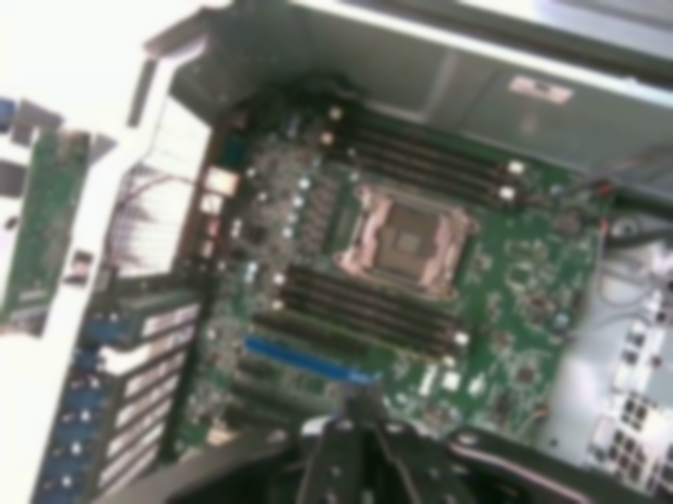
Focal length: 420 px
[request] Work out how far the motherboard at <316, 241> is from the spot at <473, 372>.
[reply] Roughly 16.4 centimetres
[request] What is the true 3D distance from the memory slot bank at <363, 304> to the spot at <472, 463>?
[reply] Roughly 24.2 centimetres
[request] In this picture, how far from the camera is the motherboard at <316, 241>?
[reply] Roughly 33.5 centimetres
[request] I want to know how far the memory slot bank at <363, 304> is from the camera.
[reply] Roughly 33.2 centimetres
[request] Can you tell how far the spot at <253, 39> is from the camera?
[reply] Roughly 25.3 centimetres
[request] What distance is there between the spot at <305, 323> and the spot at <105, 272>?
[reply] Roughly 16.6 centimetres
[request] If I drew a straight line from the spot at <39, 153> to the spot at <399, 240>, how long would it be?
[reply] Roughly 27.1 centimetres
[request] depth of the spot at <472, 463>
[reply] Roughly 9.0 centimetres
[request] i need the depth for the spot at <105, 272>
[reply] Roughly 21.1 centimetres
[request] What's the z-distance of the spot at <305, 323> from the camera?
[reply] Roughly 34.0 centimetres
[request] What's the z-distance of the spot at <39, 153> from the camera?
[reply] Roughly 29.0 centimetres
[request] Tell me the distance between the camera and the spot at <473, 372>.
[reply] Roughly 33.0 centimetres
